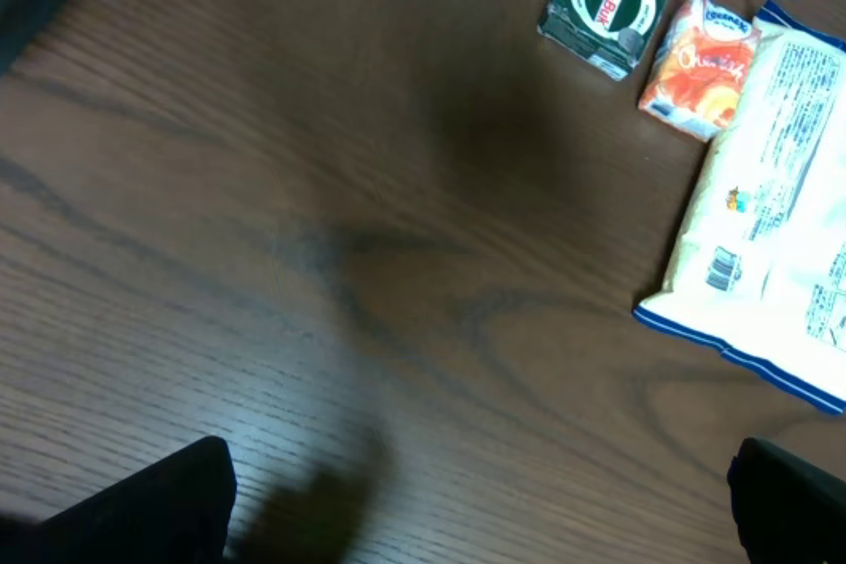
The arm's lateral step to align the jaws with the white bag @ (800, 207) is 18.9 cm to the right.
Laterally, the barcode lies away from the gripper tips by 14.3 cm to the right.
Along where the gripper points, the separation between its tips and the white bag is 21.8 cm.
Ignoring sideways offset, the barcode is ahead of the fingertips along the tool axis by 20.0 cm.
